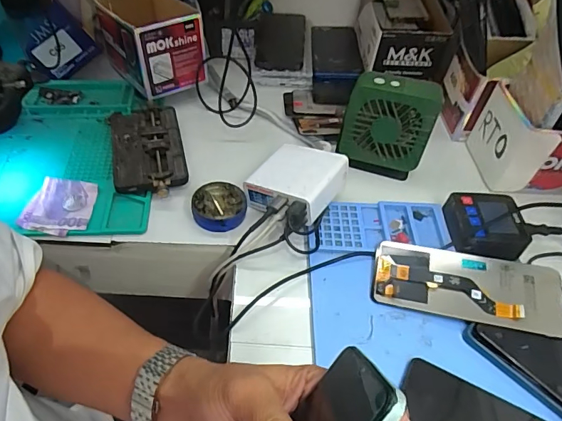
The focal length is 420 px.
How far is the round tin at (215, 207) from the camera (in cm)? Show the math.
Edge pixels: (191, 207), (247, 207)
Physical size: about 6.5 cm
Apparent size = 247 - 191 = 56 px
Depth = focal length * physical size / apparent size = 420 * 6.5 / 56 = 48.8 cm
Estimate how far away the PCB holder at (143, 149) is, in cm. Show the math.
Edge pixels: (148, 106), (148, 192)
Physical size: about 10.9 cm
Apparent size = 192 - 106 = 86 px
Depth = focal length * physical size / apparent size = 420 * 10.9 / 86 = 53.2 cm
